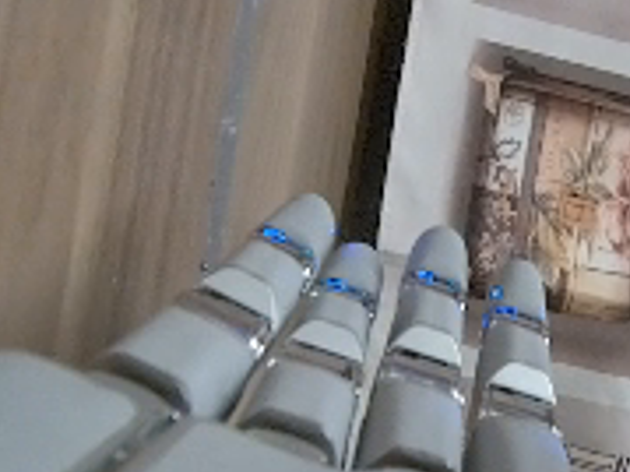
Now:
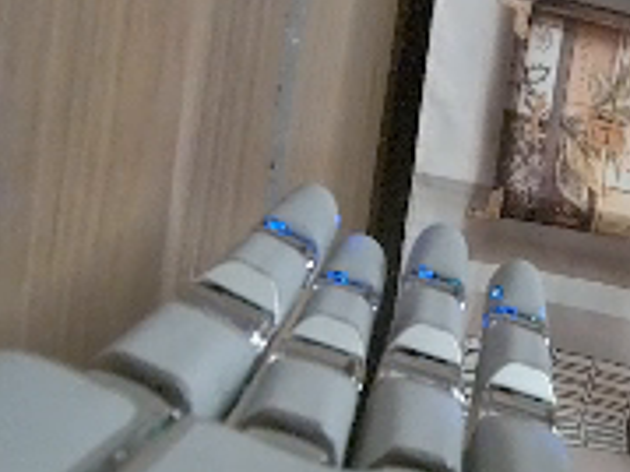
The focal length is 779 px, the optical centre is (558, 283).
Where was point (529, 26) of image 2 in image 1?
[499, 100]
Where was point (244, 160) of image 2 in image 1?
[164, 265]
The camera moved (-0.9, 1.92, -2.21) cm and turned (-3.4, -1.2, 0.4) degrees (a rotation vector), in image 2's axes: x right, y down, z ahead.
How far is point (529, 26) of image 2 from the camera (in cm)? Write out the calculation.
Same point in image 1: (499, 100)
Lens distortion: small, but non-square pixels can throw off triangulation
Estimated depth: about 49.3 cm
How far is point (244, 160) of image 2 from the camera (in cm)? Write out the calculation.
Same point in image 1: (164, 265)
Lens distortion: small, but non-square pixels can throw off triangulation
Estimated depth: about 25.0 cm
